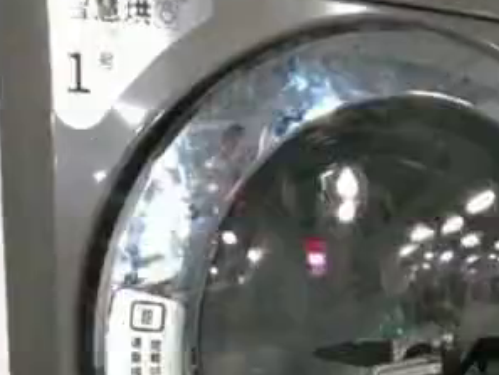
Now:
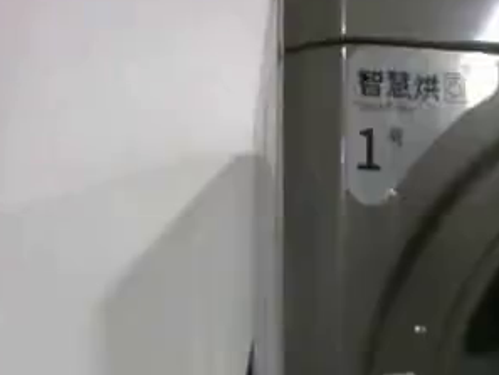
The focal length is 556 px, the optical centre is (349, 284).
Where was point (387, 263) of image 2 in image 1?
[103, 186]
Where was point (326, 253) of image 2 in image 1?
[40, 177]
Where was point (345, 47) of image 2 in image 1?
out of view
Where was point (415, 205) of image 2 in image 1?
[131, 130]
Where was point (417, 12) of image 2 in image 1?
out of view
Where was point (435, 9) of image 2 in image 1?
out of view
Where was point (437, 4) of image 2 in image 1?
out of view
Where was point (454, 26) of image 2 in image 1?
out of view
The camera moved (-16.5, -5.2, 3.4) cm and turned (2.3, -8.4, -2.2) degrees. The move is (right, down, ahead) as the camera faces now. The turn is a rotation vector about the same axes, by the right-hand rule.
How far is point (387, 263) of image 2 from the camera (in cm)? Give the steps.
Same point in image 1: (103, 186)
Lens distortion: small
With the camera's turn undone = (103, 186) rotated by (-2.3, 8.4, 2.2) degrees = (200, 206)
Disparity in x = 200 − 387 = -187 px
Pixels from centre = 200 − 349 = -149 px
Depth = (focal length × move right − pixels from centre × move ahead) ÷ disparity = (556 × (-16.5) − (-149) × 3.4) ÷ (-187) = (-9174 − (-506.6)) ÷ (-187) = -8667.4 ÷ (-187) = 46.3 cm
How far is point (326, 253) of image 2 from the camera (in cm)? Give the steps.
Same point in image 1: (40, 177)
Lens distortion: small
With the camera's turn undone = (40, 177) rotated by (-2.3, 8.4, 2.2) degrees = (144, 197)
Disparity in x = 144 − 326 = -182 px
Pixels from centre = 144 − 349 = -205 px
Depth = (focal length × move right − pixels from centre × move ahead) ÷ disparity = (556 × (-16.5) − (-205) × 3.4) ÷ (-182) = (-9174 − (-697)) ÷ (-182) = -8477 ÷ (-182) = 46.6 cm
